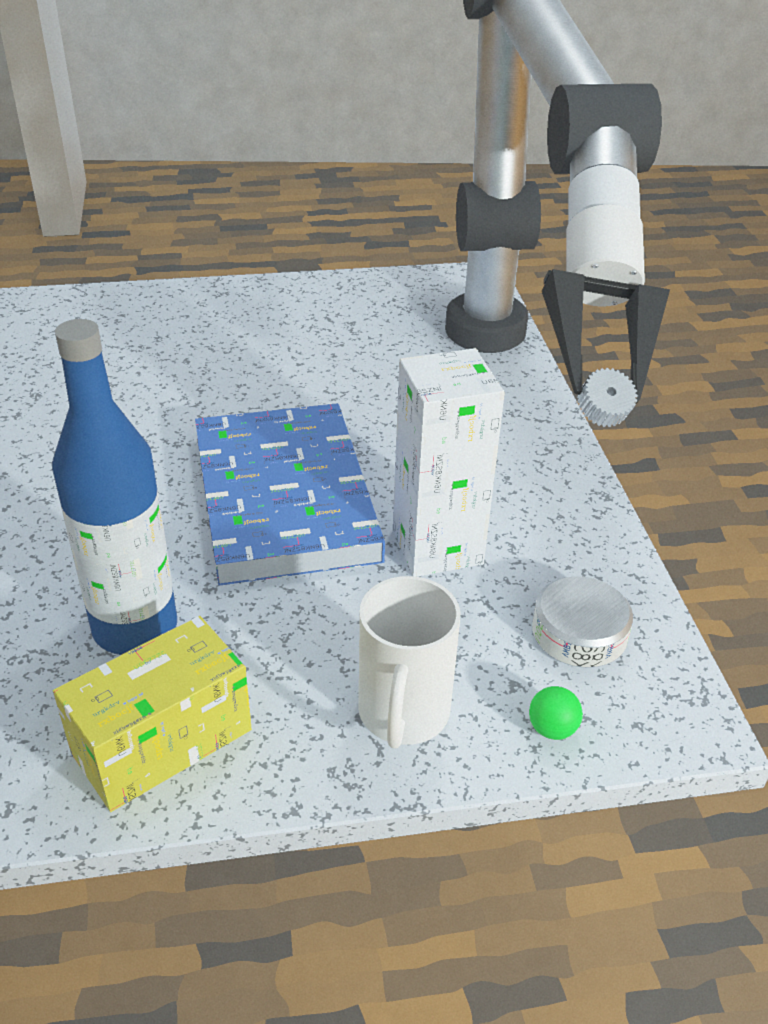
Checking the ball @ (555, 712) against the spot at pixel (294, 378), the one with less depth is the ball @ (555, 712).
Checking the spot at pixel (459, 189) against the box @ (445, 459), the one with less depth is the box @ (445, 459).
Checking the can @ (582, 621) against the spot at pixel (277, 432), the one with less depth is the can @ (582, 621).
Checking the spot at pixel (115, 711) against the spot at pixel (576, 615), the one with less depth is the spot at pixel (115, 711).
